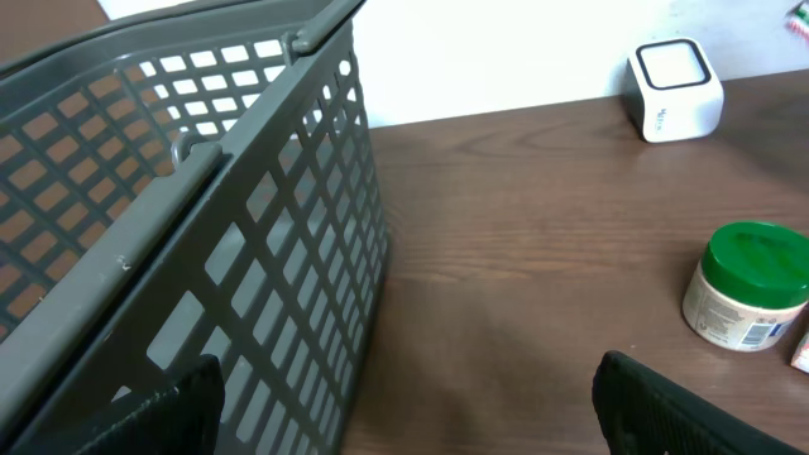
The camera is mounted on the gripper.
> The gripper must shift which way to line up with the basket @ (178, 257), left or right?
Left.
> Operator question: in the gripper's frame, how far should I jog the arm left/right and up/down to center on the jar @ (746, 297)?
23.8cm right, then 9.7cm down.
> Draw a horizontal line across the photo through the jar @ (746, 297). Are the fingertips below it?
Yes.
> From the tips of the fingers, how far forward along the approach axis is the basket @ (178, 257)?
3.6cm.
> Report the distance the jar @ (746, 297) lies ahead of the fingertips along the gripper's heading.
16.4cm.
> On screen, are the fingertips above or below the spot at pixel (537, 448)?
Above.
